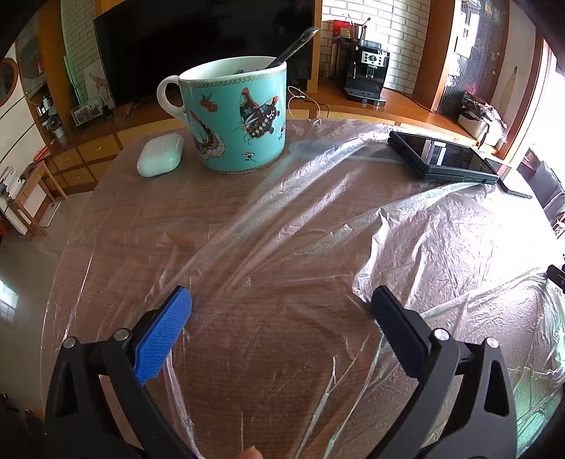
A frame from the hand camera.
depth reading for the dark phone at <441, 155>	17.3 cm.
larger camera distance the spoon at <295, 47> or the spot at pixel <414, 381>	The spoon at <295, 47>.
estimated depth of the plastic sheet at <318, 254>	12.6 cm.
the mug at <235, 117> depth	12.9 cm.
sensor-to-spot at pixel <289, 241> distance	13.2 cm.
